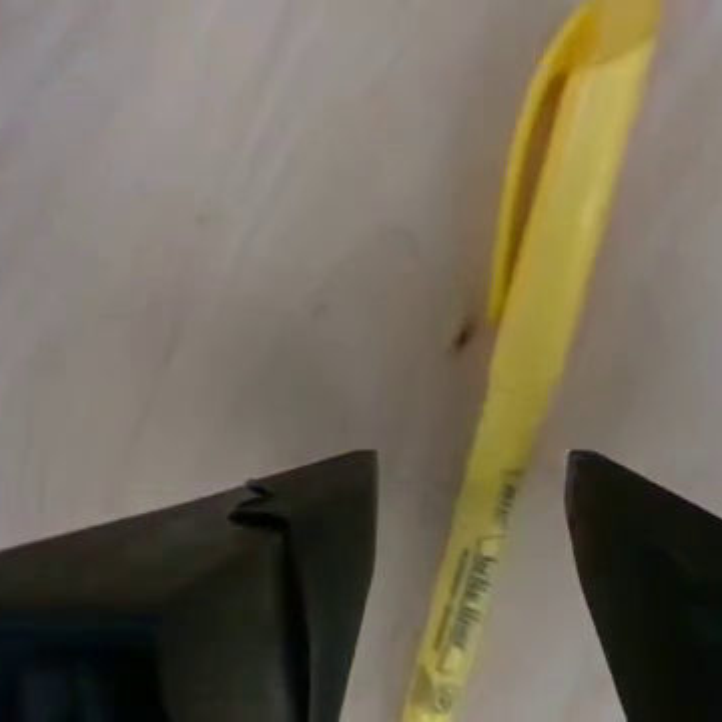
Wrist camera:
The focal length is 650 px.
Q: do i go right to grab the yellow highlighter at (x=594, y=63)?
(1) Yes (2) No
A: (1) Yes
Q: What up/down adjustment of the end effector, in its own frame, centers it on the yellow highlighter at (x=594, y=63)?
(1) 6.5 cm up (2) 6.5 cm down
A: (1) 6.5 cm up
